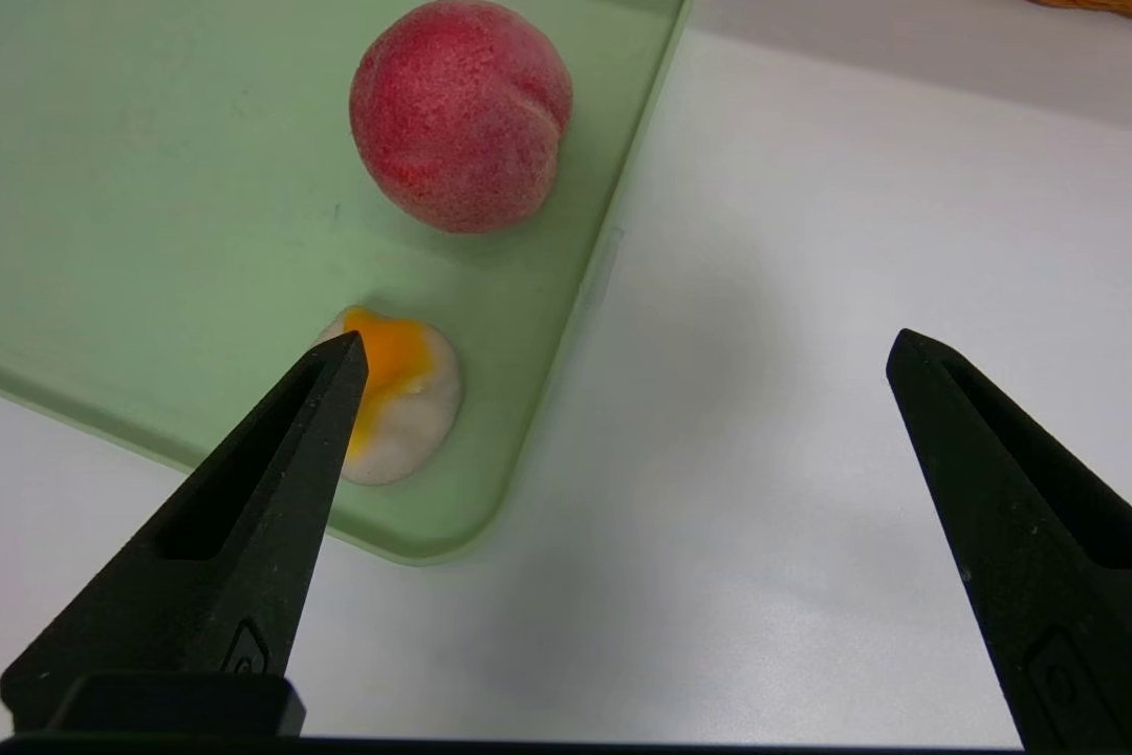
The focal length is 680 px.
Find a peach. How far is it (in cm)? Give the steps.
Location: (460, 85)
Opposite edges: (351, 88), (559, 138)
Size in pixels = √((559 − 351)² + (138 − 88)²) = 214 px
Physical size ≈ 6.6 cm
Distance = focal length × physical size / size in pixels = 680 × 6.6 / 214 = 21.0 cm
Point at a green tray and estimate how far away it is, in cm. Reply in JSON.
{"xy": [148, 223], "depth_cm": 28.1}
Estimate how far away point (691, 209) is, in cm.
25.3
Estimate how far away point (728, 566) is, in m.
0.234
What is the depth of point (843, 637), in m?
0.226
